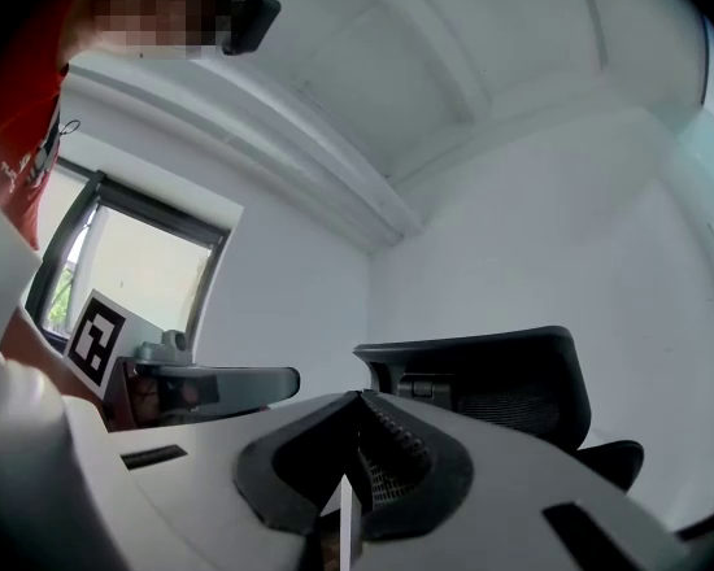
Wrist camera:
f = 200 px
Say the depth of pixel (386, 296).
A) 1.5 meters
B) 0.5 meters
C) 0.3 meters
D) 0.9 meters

A

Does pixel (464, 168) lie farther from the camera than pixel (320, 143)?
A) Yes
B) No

A

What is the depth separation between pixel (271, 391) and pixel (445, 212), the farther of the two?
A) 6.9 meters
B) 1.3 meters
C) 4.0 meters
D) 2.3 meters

B

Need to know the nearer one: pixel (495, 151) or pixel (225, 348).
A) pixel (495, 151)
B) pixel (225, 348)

B

